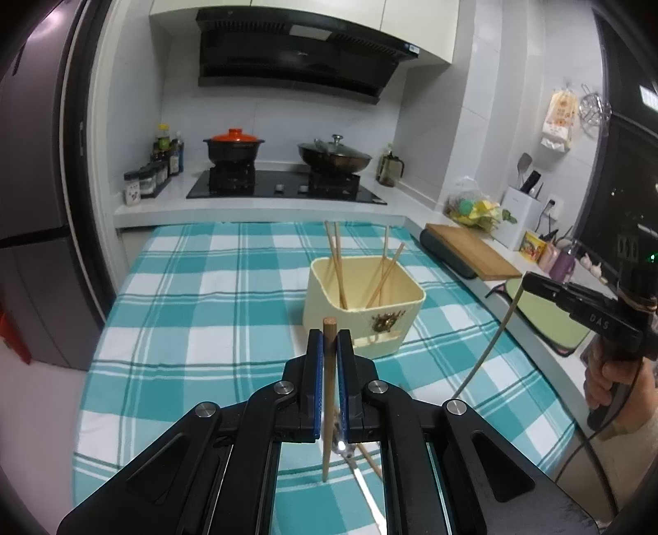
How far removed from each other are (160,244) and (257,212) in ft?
1.008

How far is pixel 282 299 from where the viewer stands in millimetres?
493

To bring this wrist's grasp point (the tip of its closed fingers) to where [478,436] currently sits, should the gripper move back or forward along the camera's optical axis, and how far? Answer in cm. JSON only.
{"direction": "back", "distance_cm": 8.3}

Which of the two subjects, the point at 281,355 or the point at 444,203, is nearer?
the point at 281,355

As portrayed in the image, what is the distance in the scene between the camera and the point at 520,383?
1.220 feet

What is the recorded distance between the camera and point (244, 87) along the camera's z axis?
0.921 metres

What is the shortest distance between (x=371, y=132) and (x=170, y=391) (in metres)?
1.413

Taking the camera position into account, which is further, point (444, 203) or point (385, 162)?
point (385, 162)

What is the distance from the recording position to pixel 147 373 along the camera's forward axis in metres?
0.290

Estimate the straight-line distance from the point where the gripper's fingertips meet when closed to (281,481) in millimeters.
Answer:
232

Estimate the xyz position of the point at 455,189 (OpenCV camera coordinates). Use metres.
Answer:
(0.571, -0.370, 0.979)

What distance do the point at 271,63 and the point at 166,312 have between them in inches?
40.70

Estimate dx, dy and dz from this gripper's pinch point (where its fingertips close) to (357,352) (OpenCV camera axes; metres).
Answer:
(0.046, 0.087, 0.242)

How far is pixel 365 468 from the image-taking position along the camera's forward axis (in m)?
0.246

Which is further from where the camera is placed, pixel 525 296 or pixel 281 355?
pixel 525 296

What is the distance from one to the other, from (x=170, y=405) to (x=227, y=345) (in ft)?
0.453

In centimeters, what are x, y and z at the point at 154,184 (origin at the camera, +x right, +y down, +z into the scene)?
(-61.2, -31.1, 71.1)

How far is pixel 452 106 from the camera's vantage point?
2.709ft

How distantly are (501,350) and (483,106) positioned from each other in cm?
101.3

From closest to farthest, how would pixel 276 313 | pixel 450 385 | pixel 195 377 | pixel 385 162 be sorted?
pixel 195 377, pixel 450 385, pixel 276 313, pixel 385 162

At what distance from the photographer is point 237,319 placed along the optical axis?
42.5cm

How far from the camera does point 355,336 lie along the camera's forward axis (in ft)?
1.135

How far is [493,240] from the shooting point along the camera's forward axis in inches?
35.66

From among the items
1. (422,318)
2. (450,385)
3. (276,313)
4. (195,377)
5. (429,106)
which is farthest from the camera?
(429,106)

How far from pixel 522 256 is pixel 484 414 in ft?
2.698

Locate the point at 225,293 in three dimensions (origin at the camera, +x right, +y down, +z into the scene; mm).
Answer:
(-201, 41, 476)

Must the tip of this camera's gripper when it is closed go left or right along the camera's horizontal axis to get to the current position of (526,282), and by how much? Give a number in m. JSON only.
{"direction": "right", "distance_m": 0.197}
